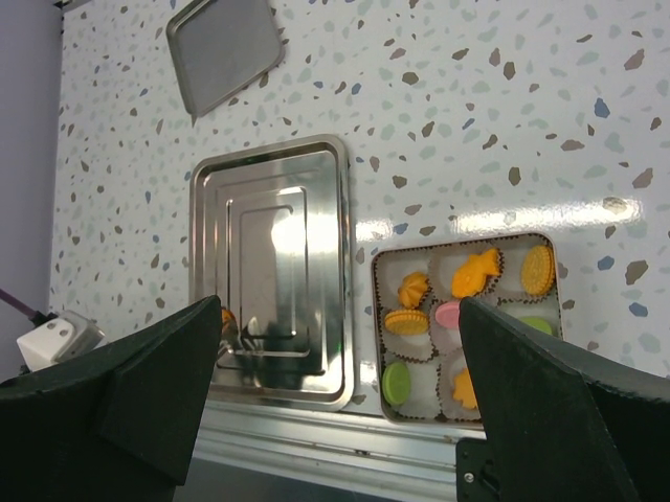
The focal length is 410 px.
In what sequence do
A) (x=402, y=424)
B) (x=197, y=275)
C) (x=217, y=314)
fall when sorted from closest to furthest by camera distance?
(x=217, y=314) < (x=402, y=424) < (x=197, y=275)

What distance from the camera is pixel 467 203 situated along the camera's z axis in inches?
18.01

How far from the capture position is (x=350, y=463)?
0.488 meters

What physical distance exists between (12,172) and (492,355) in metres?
0.948

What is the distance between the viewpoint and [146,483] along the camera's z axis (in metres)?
0.093

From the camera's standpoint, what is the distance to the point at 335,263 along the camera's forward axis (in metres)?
0.518

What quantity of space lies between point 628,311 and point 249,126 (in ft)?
1.689

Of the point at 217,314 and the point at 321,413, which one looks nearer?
the point at 217,314

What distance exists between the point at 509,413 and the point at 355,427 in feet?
1.377

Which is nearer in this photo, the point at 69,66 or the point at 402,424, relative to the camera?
the point at 402,424

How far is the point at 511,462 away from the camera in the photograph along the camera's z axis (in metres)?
0.104

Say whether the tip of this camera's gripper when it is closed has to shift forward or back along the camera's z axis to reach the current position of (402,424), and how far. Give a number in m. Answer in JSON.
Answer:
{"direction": "forward", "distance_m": 0.274}

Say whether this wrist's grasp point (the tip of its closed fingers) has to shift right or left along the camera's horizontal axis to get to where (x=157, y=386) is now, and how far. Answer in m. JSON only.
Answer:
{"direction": "left", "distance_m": 0.043}

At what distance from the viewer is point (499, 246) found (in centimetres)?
41.5

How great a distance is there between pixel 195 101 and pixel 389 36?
0.319 meters

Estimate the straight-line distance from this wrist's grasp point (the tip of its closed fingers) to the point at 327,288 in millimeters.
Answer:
373

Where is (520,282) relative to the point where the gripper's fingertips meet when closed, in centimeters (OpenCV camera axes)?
(17.9, 0.8, 26.2)

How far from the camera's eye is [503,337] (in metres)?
0.109

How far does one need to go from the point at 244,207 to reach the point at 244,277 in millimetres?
99

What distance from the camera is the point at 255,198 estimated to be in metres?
0.578

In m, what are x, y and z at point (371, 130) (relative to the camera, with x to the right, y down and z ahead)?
(0.035, -0.158, 0.512)

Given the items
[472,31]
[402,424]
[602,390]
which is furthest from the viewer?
[472,31]

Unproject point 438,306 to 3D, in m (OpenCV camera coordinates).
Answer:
(0.100, 0.052, 0.433)

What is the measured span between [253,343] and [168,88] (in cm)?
44.1

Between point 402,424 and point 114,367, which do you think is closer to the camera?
point 114,367

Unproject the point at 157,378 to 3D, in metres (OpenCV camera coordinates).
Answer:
(-0.045, 0.029, 0.099)

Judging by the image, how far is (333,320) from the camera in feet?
1.684
